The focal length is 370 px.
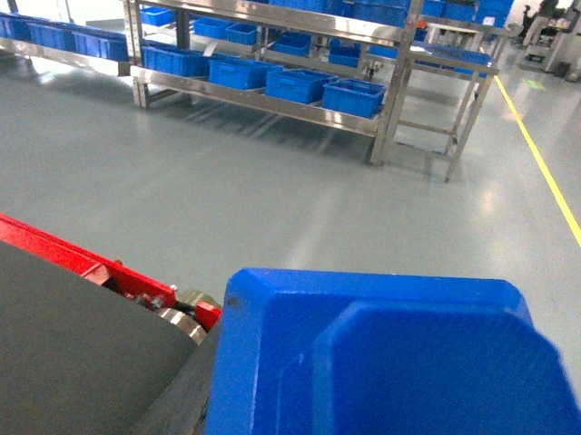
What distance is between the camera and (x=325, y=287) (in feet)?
0.27

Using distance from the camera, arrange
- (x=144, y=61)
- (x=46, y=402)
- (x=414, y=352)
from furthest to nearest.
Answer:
1. (x=144, y=61)
2. (x=46, y=402)
3. (x=414, y=352)

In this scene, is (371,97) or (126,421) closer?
(126,421)

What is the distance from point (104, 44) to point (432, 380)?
10.780 ft

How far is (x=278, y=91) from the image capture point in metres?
2.52

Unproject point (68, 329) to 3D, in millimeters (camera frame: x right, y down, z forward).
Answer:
(-230, 103, 366)

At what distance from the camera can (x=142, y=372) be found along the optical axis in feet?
1.15

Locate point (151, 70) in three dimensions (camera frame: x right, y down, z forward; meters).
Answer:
(-1.077, -1.150, 2.667)

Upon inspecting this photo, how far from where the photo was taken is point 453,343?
2.38 inches

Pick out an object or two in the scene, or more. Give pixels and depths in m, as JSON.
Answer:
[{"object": "red bracket", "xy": [99, 267], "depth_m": 0.441}]

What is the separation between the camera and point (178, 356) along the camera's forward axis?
1.233ft

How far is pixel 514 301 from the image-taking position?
0.237ft

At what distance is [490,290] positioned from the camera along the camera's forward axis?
0.07m

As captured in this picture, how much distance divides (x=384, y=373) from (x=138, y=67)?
10.252ft

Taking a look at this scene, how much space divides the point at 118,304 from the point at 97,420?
0.406 feet

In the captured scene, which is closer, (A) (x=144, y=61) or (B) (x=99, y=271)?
(B) (x=99, y=271)

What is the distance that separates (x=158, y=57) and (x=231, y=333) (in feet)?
9.83

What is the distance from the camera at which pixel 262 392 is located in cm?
6.8
